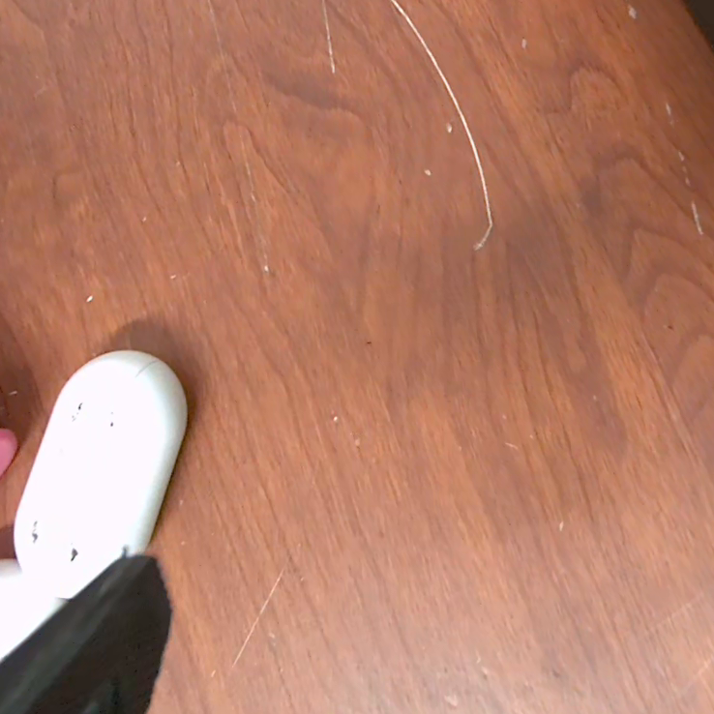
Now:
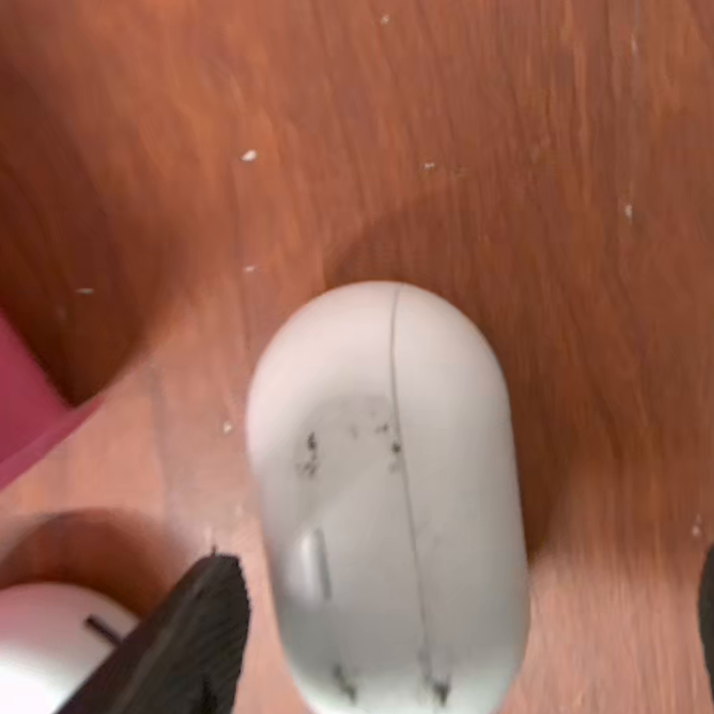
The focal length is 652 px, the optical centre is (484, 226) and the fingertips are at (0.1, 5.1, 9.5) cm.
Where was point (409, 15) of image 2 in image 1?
[154, 214]
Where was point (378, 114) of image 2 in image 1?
[147, 260]
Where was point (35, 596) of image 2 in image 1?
out of view
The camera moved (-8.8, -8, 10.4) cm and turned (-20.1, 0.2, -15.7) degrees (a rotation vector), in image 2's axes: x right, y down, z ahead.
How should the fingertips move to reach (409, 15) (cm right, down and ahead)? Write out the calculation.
In image 1: (154, 214)
Lens distortion: small
Corrected for the turn = (154, 214) rotated by (20.1, -0.2, 15.7) degrees = (169, -126)
Disparity in x = 169 - 409 = -240 px
Pixels from centre = 169 - 484 = -315 px
Depth = (focal length × move right - pixels from centre × move ahead) / disparity = (652 × (-8.8) - (-315) × 10.4) / (-240) = (-5737.6 - (-3276)) / (-240) = -2461.6 / (-240) = 10.3 cm
Right of the camera ≈ -1.2 cm
Down from the camera ≈ -3.1 cm
From the fingertips = (right, down, depth) - fingertips = (-1.2, -3.1, 10.3) - (0.1, 5.1, 9.5) = (-1.3, -8.2, 0.8) cm
Between the fingers? no
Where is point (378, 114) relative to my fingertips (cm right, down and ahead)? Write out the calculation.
In image 1: (147, 260)
Lens distortion: small
Corrected for the turn = (147, 260) rotated by (20.1, -0.2, 15.7) degrees = (156, -75)
Disparity in x = 156 - 378 = -222 px
Pixels from centre = 156 - 484 = -328 px
Depth = (focal length × move right - pixels from centre × move ahead) / disparity = (652 × (-8.8) - (-328) × 10.4) / (-222) = (-5737.6 - (-3411.2)) / (-222) = -2326.4 / (-222) = 10.5 cm
Right of the camera = (x - centre x) × depth / focal length = (378 - 484) × 10.5 / 652 = -1.7 cm
Down from the camera = (y - centre y) × depth / focal length = (114 - 226) × 10.5 / 652 = -1.8 cm
From the fingertips = (right, down, depth) - fingertips = (-1.7, -1.8, 10.5) - (0.1, 5.1, 9.5) = (-1.8, -6.9, 1.0) cm
Between the fingers? no
